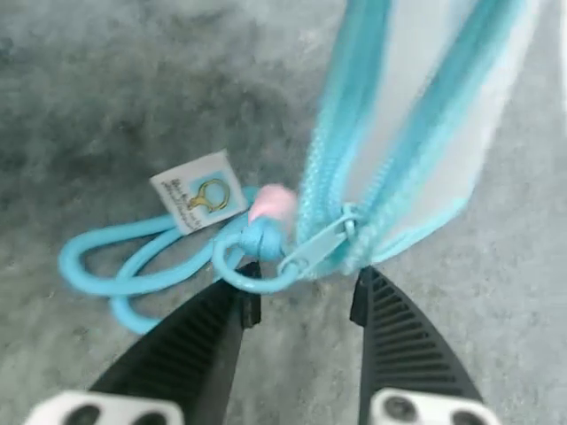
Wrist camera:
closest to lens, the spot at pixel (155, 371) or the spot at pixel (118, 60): The spot at pixel (155, 371).
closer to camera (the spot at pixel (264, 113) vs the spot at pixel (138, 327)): The spot at pixel (138, 327).
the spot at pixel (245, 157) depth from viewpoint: 7.1 inches.
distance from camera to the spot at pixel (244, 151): 7.1 inches.
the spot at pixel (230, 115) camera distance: 7.0 inches.
